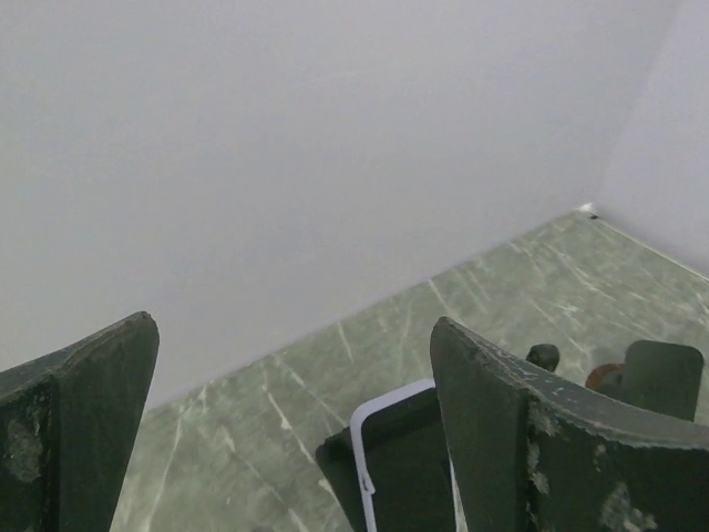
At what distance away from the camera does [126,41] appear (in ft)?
0.998

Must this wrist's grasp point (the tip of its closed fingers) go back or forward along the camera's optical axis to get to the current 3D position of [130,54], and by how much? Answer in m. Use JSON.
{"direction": "forward", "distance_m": 0.162}

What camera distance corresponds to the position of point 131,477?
43.1 cm

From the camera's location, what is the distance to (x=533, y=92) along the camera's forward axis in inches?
23.32

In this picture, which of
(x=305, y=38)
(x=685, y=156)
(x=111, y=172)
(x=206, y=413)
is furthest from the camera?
(x=685, y=156)

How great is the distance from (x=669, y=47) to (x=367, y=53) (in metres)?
0.508

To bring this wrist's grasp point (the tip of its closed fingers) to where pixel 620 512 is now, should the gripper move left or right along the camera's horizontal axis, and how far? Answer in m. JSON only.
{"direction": "right", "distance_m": 0.053}

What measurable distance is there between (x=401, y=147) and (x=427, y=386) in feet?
0.878

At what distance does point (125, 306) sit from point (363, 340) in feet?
0.907

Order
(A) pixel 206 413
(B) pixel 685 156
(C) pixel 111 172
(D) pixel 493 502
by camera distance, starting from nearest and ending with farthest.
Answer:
(D) pixel 493 502, (C) pixel 111 172, (A) pixel 206 413, (B) pixel 685 156

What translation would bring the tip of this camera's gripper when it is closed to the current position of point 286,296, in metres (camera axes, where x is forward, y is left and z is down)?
(0.382, 0.058, 0.016)

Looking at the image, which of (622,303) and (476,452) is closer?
(476,452)

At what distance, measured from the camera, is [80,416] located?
0.095m

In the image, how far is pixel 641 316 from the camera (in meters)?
0.635

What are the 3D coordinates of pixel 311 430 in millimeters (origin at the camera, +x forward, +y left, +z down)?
(481, 44, 167)

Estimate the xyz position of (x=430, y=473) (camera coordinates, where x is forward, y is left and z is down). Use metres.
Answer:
(0.361, -0.056, 0.155)

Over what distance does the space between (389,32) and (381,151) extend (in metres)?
0.114

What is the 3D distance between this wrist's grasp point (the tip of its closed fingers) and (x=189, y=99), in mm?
269

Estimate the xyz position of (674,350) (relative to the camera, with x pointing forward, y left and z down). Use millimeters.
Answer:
(481, -304, 81)

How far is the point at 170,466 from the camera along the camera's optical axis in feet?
1.451

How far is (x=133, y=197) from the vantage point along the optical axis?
365 millimetres

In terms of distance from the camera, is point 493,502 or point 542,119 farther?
point 542,119

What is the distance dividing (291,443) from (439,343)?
37.2 cm

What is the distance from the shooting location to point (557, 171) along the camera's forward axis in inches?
28.66

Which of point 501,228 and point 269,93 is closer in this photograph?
point 269,93

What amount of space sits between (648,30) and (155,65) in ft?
2.111

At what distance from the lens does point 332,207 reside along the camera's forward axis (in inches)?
19.76
